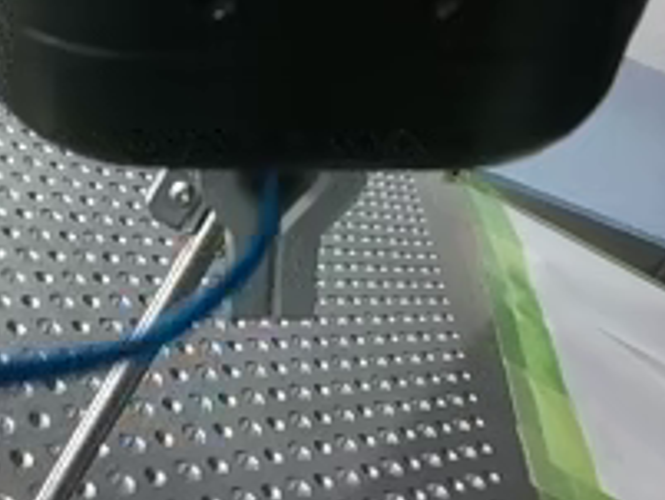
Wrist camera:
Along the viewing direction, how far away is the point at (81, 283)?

about 0.378 m

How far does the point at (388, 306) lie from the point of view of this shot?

about 0.525 m

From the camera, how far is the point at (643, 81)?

about 1.316 m

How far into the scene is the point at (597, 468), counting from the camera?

about 0.497 m

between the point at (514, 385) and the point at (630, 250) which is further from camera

the point at (630, 250)

